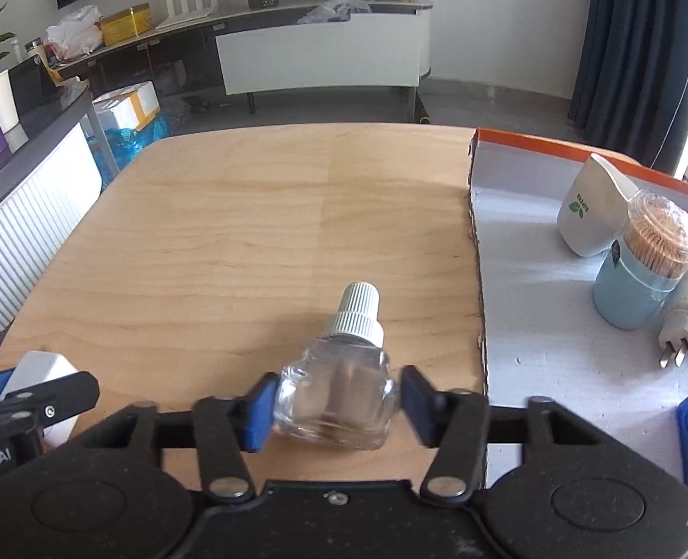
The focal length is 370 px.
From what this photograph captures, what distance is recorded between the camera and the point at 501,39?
45.85 inches

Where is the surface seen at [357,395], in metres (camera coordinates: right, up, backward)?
(0.004, -0.039, -0.120)

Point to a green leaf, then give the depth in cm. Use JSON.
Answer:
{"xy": [584, 213], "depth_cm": 18.6}

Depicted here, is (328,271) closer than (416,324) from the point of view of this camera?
No

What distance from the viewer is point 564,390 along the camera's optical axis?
5.85 inches

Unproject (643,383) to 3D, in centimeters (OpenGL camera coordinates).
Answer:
(15.9, -5.3, -14.3)

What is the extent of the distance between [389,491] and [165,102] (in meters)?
1.496

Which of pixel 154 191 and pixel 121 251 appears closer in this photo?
pixel 121 251

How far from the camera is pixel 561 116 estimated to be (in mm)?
1286

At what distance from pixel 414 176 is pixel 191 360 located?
204 millimetres

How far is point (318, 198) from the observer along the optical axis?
0.849 ft

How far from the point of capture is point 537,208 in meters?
0.240

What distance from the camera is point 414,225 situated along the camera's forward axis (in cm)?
23.5

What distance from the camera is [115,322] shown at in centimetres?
19.0

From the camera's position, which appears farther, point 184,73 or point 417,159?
point 184,73

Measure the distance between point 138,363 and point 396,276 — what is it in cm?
14.8

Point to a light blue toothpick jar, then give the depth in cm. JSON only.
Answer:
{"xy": [644, 270], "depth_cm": 13.8}

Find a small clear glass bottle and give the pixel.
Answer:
[336,397]

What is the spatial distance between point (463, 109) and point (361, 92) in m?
0.408

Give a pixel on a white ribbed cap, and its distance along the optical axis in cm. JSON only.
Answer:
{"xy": [358, 314], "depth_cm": 14.3}

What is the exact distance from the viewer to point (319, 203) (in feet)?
0.837
